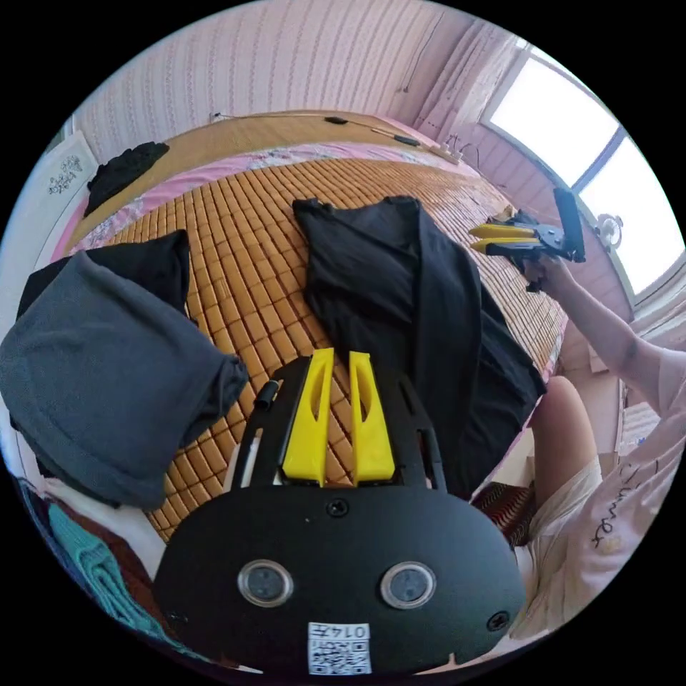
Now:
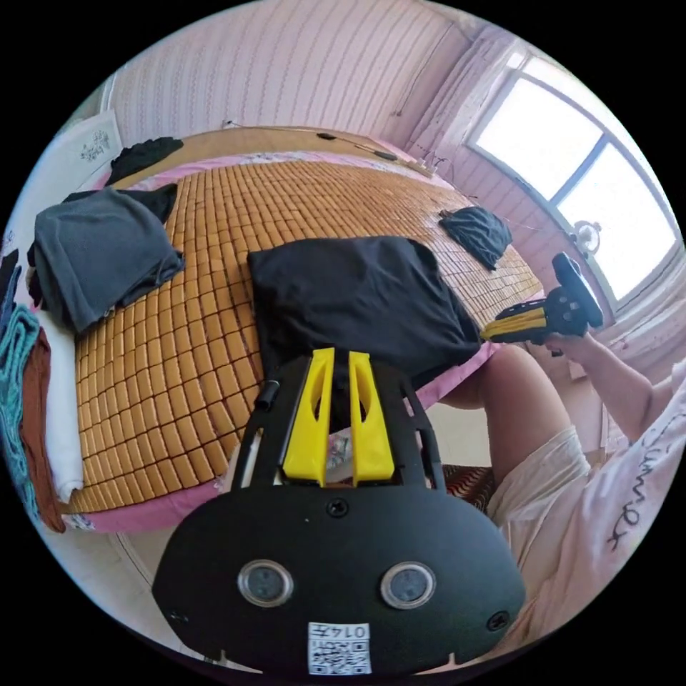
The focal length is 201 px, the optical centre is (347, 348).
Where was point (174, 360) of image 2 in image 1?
hidden
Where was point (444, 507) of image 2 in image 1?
on the gripper
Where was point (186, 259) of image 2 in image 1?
[246, 359]
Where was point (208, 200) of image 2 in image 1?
[234, 237]
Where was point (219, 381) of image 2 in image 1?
hidden
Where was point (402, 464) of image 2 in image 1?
on the gripper
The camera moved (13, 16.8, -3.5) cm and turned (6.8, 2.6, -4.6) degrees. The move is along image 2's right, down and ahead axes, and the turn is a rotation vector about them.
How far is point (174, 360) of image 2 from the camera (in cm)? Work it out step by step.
In image 1: hidden, so can't triangulate
Depth ≈ 18.5 cm
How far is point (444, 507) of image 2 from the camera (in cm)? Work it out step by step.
In image 1: it moves with the camera, so can't triangulate
Depth ≈ 4.3 cm
